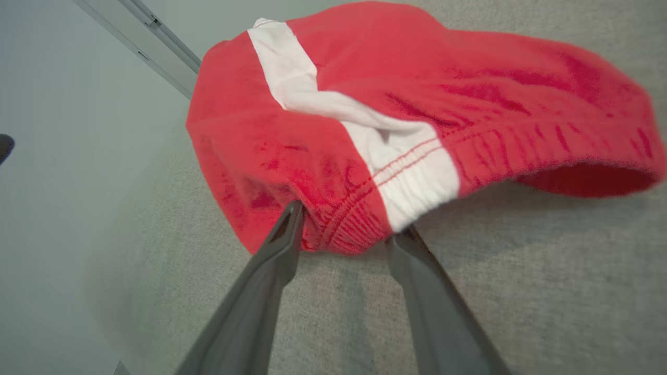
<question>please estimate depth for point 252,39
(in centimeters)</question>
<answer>18.7 cm</answer>
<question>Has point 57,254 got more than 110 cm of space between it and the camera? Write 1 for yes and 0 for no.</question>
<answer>0</answer>
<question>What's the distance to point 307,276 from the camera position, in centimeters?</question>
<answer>13.5 cm</answer>
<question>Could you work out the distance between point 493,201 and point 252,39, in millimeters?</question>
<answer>190 mm</answer>
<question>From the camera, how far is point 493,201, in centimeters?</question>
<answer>10.0 cm</answer>
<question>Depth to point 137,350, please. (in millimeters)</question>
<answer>203 mm</answer>
